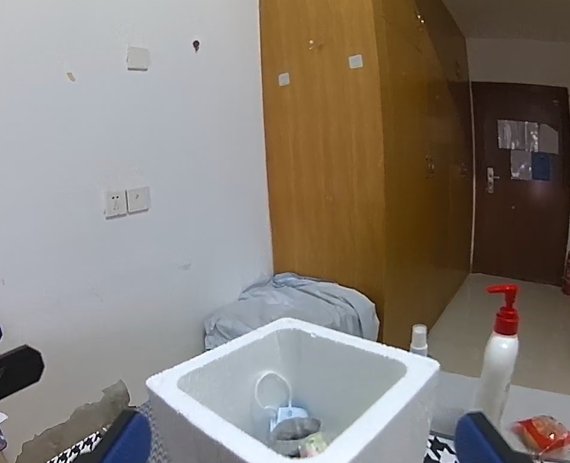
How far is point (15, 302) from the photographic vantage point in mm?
859

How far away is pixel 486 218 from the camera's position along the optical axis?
3.403 m

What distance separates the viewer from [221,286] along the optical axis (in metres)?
1.556

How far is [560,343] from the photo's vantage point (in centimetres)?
186.6

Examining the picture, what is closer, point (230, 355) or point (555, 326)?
point (230, 355)

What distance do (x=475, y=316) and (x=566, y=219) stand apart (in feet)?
5.327

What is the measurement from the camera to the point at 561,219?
289.2cm

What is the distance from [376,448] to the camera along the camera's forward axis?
18.9 centimetres

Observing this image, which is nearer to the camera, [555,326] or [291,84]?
[291,84]

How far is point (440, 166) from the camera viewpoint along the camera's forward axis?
2.214 meters

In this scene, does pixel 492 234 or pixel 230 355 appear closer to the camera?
pixel 230 355

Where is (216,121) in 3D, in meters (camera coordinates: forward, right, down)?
(1.494, -0.286, -0.476)

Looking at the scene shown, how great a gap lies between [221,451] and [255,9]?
75.31 inches

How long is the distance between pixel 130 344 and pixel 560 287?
12.461 feet

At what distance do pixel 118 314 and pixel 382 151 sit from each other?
45.68 inches

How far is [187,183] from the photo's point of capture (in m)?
1.392

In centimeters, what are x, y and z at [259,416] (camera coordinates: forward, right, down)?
(34.0, -2.7, 18.8)
